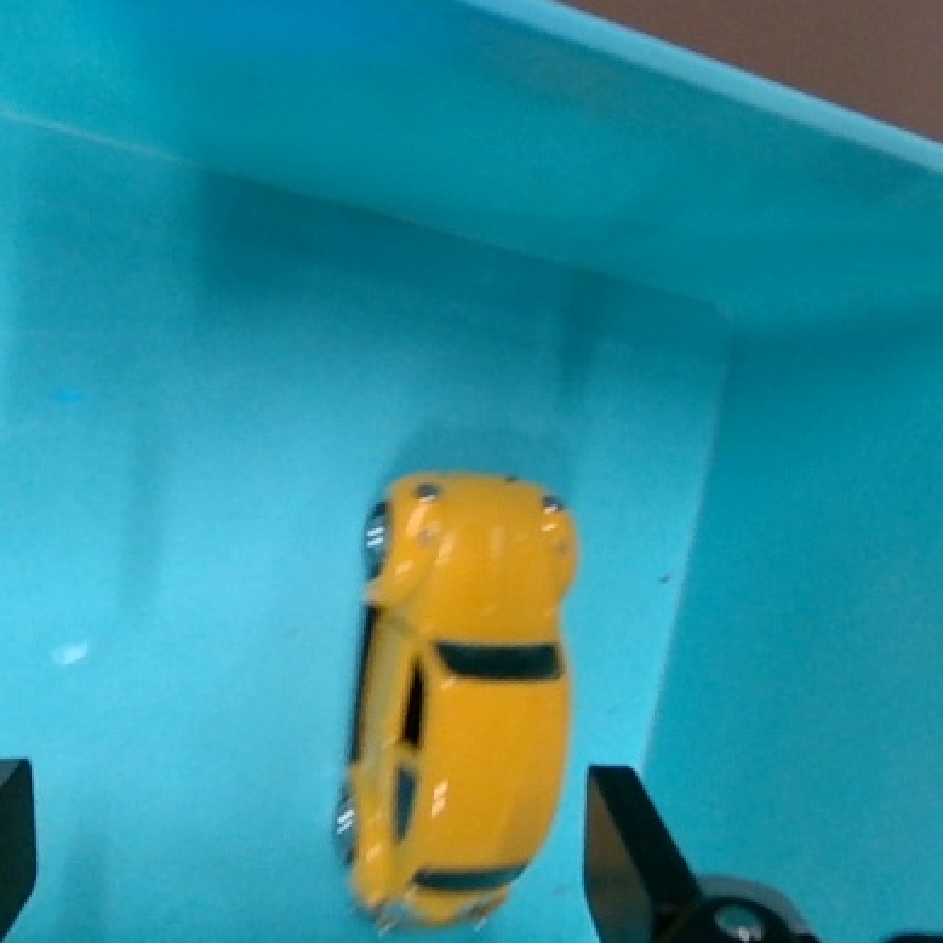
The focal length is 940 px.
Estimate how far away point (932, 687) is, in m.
0.18
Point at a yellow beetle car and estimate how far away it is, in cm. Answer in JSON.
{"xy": [454, 779], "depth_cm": 19.4}
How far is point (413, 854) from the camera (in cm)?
19.9
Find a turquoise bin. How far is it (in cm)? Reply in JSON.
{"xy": [76, 221], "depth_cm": 19.9}
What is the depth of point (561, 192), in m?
0.18
